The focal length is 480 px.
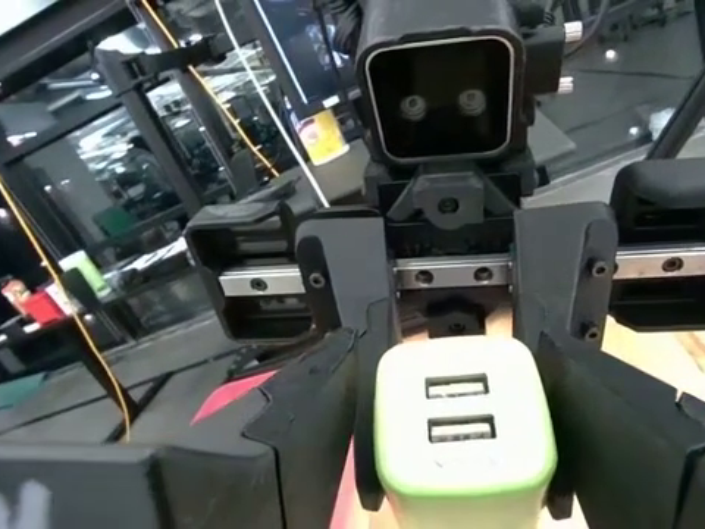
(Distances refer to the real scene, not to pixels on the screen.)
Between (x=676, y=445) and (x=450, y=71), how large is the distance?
0.402 ft

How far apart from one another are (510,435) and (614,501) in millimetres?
19

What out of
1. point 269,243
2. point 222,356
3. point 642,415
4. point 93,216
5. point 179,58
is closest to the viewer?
point 642,415

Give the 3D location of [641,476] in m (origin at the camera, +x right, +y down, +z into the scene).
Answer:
(0.041, 0.030, 0.064)

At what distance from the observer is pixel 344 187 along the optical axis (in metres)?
0.869

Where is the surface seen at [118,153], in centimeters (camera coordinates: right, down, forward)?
(-158.5, -75.4, 337.5)

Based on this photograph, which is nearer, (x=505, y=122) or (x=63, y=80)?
(x=505, y=122)

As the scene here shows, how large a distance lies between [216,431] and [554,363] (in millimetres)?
65

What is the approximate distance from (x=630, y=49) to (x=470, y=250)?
134.62 inches

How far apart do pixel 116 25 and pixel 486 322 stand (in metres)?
3.206

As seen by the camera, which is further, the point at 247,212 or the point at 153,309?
the point at 153,309

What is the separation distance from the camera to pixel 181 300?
375.7 centimetres

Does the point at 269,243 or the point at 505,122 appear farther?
the point at 269,243

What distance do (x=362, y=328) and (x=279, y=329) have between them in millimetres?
71

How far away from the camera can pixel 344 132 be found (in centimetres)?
128.6

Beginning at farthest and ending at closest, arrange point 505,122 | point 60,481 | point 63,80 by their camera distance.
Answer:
point 63,80, point 505,122, point 60,481

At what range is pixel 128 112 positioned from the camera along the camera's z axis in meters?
0.983

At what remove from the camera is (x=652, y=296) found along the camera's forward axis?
162 mm

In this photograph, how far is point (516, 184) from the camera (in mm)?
162

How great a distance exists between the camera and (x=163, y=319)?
3850 mm

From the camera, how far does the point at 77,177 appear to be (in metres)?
3.479

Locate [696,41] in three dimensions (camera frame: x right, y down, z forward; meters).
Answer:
(2.094, -1.357, 2.712)

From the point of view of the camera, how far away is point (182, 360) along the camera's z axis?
3.173 meters
